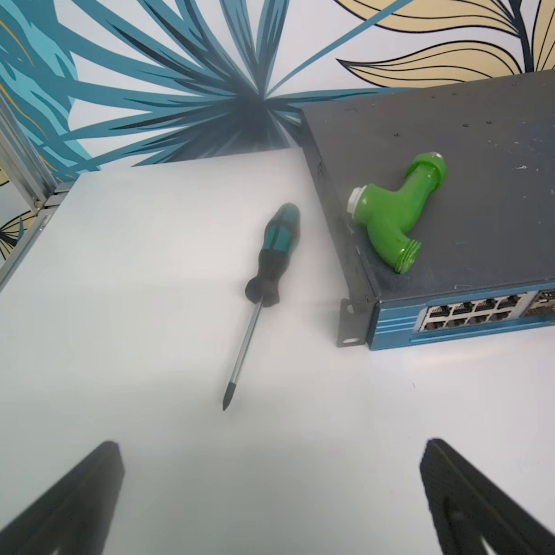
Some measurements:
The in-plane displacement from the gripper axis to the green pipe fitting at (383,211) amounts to 0.071 m to the right and 0.034 m up.
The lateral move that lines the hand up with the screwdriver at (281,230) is 0.009 m to the right.
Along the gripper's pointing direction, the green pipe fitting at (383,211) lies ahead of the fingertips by 0.129 m.
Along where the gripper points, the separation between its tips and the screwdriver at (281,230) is 0.176 m.
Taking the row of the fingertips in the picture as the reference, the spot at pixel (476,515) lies below it.
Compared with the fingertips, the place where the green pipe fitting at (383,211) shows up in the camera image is higher.
